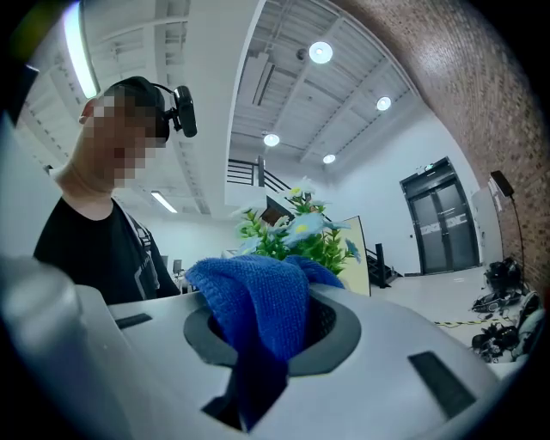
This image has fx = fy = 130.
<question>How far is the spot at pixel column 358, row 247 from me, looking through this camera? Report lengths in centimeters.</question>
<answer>about 192.2 centimeters</answer>
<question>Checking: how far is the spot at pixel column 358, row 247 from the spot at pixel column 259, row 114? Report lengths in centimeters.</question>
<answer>about 514.1 centimeters</answer>
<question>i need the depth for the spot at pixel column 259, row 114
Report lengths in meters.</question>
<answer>about 4.030 meters</answer>
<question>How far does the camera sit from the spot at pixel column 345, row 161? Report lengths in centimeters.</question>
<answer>about 550.7 centimeters</answer>
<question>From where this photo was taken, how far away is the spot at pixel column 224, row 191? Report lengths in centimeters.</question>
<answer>about 236.9 centimeters</answer>
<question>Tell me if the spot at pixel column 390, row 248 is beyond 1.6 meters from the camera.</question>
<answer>yes</answer>
